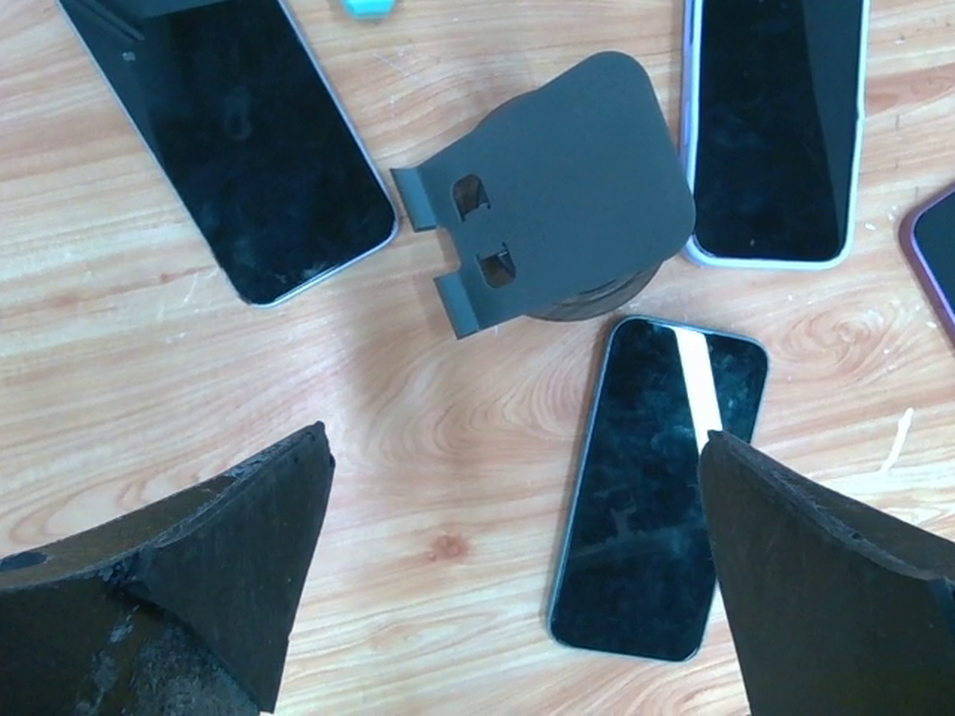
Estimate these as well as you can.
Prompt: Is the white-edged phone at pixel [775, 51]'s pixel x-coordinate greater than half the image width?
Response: yes

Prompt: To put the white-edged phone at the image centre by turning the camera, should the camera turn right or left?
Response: right

